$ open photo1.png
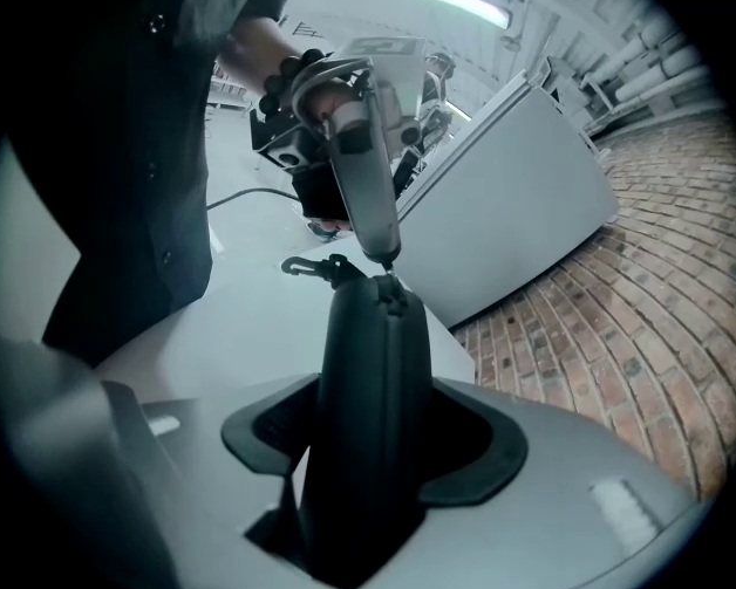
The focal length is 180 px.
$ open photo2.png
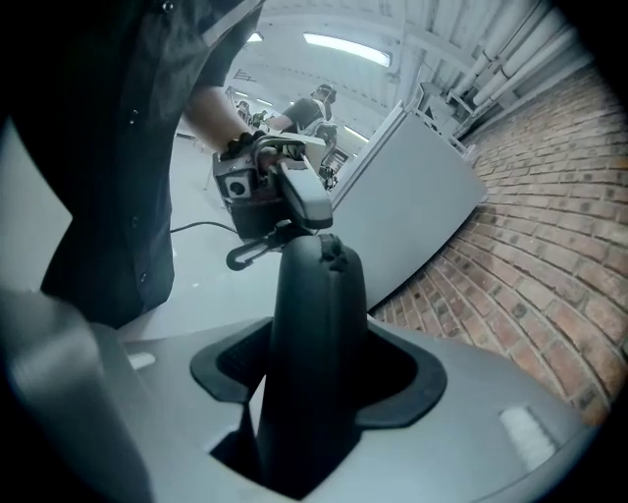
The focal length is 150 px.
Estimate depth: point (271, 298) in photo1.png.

280 mm, roughly.

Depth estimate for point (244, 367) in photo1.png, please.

It's 205 mm away.

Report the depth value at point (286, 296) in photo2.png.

Roughly 88 mm.

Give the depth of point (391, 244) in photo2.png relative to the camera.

Somewhere near 636 mm.

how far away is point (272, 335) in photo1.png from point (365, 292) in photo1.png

Close to 225 mm.

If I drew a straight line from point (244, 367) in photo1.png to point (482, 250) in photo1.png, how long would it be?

716 mm

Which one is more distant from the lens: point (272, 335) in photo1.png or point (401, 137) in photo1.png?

Point (272, 335) in photo1.png is farther.

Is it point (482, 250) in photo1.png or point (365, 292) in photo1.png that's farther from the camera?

It would be point (482, 250) in photo1.png.

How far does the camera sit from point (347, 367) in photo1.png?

Its depth is about 83 mm.

